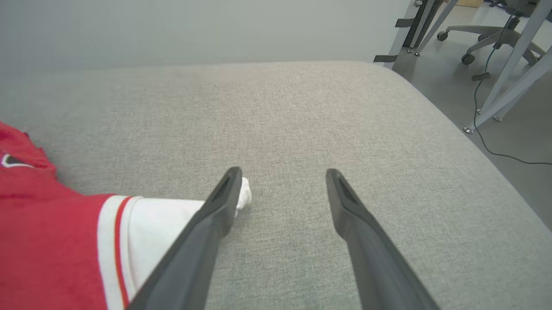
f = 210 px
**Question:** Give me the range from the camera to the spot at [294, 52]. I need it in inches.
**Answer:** Its depth is about 20.6 in.

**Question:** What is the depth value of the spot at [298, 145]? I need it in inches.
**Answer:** The camera is 8.8 in from the spot at [298, 145].

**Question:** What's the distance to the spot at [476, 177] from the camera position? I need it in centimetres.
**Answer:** Roughly 21.9 cm.

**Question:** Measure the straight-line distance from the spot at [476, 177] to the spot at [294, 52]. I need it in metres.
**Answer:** 0.443 m

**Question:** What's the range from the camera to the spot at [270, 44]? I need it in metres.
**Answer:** About 0.504 m from the camera.

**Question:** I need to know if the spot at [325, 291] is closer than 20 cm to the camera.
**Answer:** Yes.

